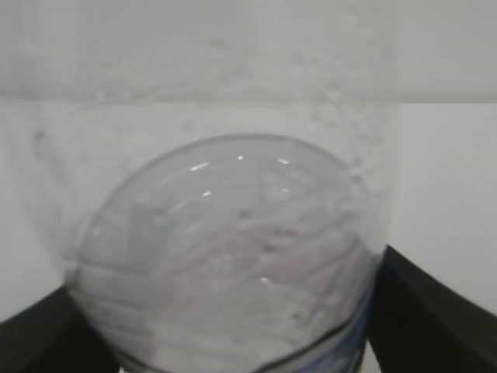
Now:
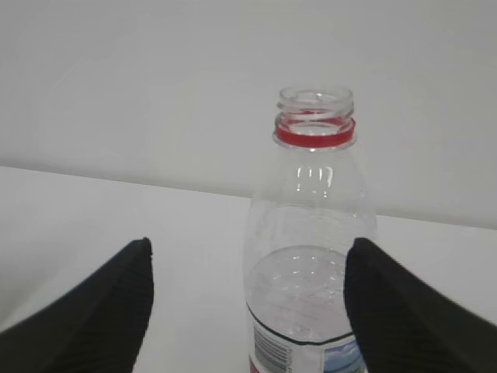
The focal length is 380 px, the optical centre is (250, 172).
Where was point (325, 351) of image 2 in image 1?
out of view
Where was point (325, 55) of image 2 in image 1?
out of view
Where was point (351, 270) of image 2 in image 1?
on the gripper
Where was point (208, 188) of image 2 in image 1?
[131, 98]
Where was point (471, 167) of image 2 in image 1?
[477, 19]
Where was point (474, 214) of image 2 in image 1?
[478, 87]
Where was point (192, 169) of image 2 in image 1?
[103, 73]
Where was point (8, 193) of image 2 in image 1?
out of view
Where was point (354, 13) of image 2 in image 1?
out of view
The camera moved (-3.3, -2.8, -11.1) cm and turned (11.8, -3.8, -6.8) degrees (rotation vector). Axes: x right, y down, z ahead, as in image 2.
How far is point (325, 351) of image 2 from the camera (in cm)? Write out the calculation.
In image 1: out of view, so can't triangulate
Depth ≈ 16.7 cm
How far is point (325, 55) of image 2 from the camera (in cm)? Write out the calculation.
In image 1: out of view, so can't triangulate
Depth ≈ 39.1 cm
